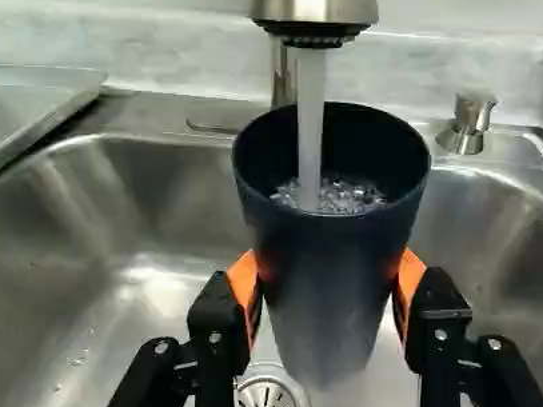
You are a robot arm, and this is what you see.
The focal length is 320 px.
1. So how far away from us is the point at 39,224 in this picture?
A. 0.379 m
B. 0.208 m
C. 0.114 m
A
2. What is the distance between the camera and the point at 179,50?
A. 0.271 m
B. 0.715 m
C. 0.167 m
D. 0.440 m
D
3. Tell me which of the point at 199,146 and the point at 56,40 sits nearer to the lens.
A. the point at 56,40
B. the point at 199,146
B
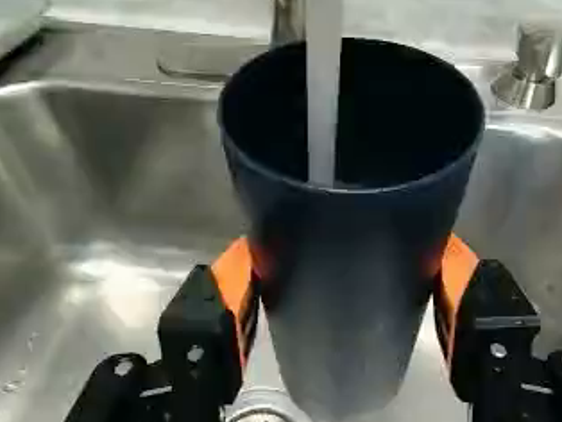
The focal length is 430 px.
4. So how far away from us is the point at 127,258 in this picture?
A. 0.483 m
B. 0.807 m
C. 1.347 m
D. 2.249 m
A
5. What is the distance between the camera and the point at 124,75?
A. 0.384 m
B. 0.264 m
A
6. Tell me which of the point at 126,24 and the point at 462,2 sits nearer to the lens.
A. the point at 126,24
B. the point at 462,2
B
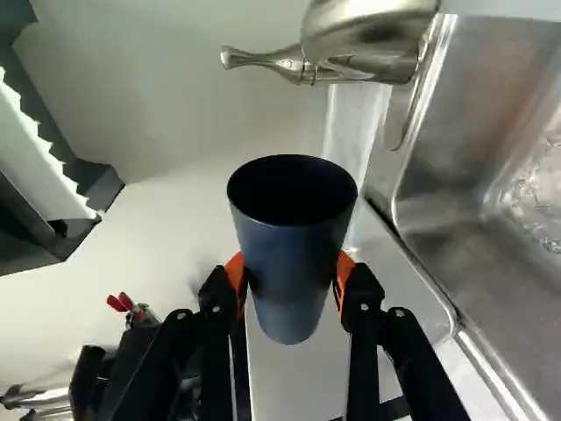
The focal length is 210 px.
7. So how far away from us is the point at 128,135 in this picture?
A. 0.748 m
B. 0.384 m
B
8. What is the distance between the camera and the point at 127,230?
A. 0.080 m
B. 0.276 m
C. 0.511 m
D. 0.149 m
C
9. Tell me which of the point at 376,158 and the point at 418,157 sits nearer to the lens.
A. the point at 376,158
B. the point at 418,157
B
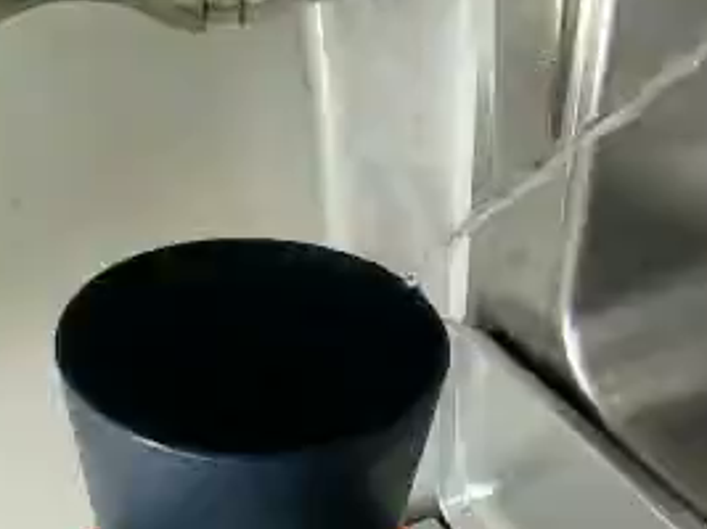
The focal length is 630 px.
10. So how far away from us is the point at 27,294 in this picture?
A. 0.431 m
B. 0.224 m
A
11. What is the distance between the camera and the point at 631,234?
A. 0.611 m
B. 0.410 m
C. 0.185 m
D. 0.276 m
B
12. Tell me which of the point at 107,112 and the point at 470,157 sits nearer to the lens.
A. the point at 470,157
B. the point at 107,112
B
